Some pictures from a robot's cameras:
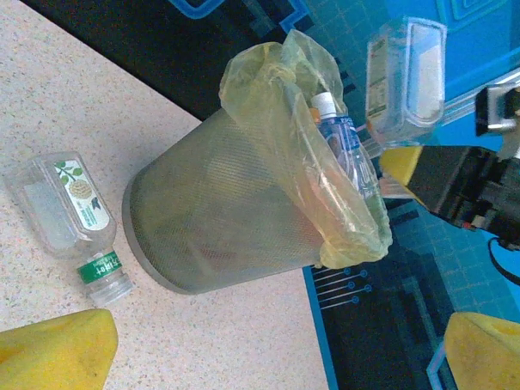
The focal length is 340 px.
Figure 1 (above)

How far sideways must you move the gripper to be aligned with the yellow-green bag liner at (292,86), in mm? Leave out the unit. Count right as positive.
10

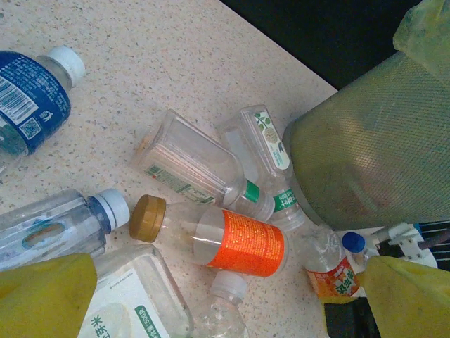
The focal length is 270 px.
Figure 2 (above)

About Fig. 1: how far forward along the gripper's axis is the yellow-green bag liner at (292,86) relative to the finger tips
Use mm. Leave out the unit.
256

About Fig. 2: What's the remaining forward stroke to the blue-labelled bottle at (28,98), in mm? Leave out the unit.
112

